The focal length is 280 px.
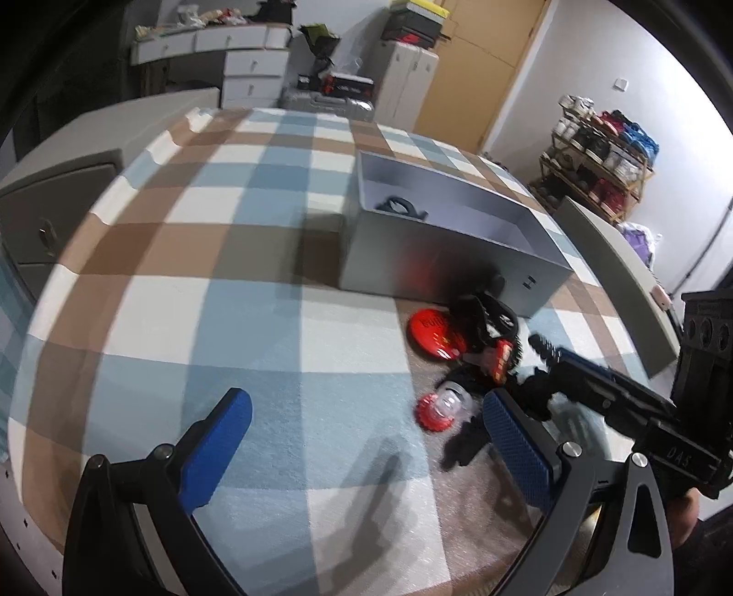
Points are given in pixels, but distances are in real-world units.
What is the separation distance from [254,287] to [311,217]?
3.67 inches

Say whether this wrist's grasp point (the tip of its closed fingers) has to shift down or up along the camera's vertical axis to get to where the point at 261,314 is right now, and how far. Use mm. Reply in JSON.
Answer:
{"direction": "up", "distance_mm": 34}

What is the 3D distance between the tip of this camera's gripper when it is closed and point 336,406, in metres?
0.02

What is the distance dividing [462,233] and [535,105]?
2431 millimetres

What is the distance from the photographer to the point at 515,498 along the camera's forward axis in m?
0.13

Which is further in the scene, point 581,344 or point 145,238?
point 581,344

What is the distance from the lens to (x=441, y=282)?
18.7 centimetres

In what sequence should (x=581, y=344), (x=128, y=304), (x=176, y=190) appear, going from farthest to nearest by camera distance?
(x=581, y=344) > (x=176, y=190) > (x=128, y=304)

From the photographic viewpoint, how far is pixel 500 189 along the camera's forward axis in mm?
445

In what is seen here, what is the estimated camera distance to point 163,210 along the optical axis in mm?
192

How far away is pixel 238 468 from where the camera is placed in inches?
4.17

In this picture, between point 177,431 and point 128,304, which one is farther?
point 128,304

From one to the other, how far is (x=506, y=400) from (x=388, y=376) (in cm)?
7.6

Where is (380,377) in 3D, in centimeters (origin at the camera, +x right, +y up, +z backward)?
(0.7, -3.6, -15.7)

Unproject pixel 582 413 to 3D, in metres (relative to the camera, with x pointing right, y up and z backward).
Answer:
(0.185, -0.086, -0.179)

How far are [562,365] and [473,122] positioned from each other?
253.0 cm

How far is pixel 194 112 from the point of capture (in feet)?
0.99

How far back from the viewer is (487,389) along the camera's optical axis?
0.525ft

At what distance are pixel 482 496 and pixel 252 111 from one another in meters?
0.63

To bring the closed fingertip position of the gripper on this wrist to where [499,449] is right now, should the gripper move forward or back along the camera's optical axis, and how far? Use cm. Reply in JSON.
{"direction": "back", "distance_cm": 4.2}

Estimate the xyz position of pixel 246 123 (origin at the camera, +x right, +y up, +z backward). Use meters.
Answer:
(-0.200, 0.314, -0.357)

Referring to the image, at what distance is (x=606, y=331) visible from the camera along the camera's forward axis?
0.27 m

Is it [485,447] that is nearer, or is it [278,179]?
[485,447]

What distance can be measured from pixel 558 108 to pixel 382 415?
7.765 feet

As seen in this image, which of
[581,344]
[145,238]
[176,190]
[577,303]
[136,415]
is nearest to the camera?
[136,415]

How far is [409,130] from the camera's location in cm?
144.6

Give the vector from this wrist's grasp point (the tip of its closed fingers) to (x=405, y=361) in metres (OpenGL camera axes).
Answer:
(0.023, 0.006, -0.037)
